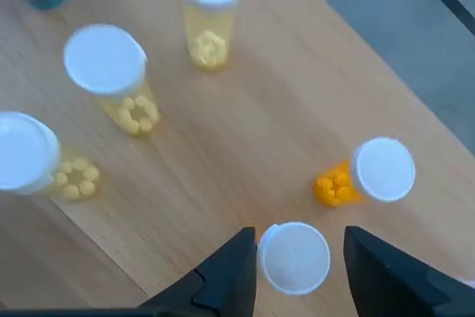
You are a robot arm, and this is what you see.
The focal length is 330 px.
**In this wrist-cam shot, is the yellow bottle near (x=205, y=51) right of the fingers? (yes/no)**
No

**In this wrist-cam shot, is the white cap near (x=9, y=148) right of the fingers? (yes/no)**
No

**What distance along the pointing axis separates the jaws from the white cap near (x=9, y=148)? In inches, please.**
0.3 inches

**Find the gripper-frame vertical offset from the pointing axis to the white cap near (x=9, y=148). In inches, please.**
1.1 inches up

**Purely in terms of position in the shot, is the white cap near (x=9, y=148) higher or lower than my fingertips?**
Higher

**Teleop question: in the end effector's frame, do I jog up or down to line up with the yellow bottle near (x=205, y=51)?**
Up

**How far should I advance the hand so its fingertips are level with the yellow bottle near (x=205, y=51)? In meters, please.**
0.098 meters

